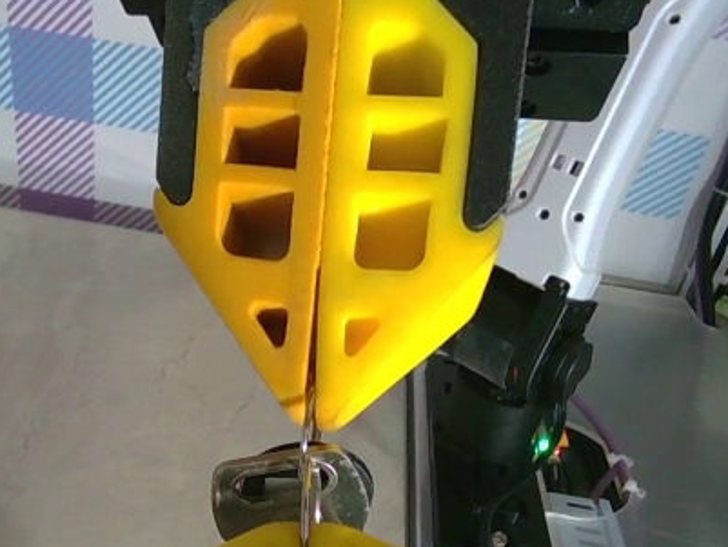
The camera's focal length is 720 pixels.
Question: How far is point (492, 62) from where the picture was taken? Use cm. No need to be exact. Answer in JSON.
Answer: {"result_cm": 10}

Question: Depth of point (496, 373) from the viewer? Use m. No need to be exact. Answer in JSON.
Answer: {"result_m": 0.42}

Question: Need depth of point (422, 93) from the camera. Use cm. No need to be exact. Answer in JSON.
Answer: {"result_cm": 10}

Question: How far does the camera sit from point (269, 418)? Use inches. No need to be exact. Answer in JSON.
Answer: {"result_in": 20}

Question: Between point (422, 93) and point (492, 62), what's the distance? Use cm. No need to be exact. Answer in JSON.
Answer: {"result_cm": 1}

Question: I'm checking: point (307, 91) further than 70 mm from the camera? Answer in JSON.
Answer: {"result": true}

